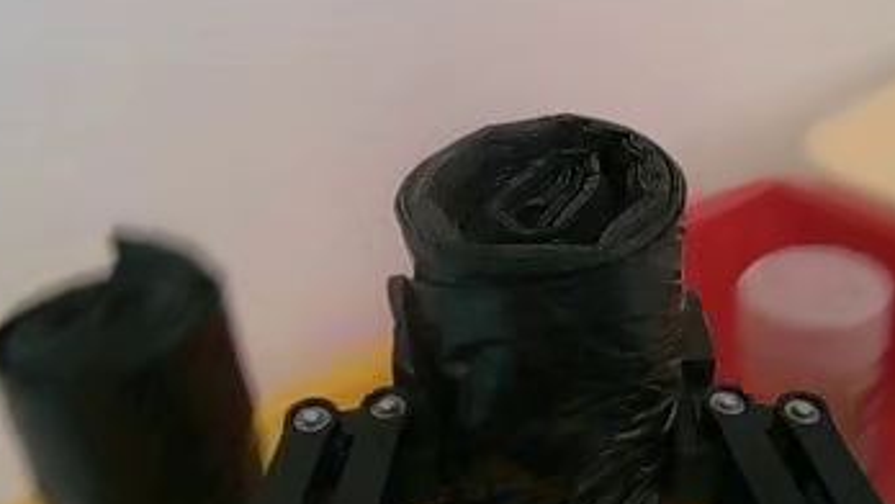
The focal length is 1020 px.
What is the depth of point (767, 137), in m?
0.531
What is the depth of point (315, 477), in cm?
14.7
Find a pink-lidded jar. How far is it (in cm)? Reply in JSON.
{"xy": [813, 304], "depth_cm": 31.7}
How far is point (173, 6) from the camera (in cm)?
32.7
